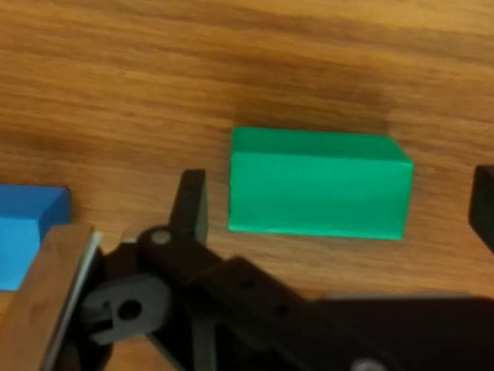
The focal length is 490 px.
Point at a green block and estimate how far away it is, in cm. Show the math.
Position in the image: (322, 182)
Opposite edges: (230, 178), (410, 188)
Apparent size = sqrt((410 - 230)**2 + (188 - 178)**2) = 180 px
Real size ~ 5.8 cm
Distance = focal length * real size / apparent size = 490 * 5.8 / 180 = 15.8 cm
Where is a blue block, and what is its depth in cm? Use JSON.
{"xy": [22, 209], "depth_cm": 17.0}
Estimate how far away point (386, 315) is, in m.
0.090
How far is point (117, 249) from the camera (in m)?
0.117
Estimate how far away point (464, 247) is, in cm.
19.8
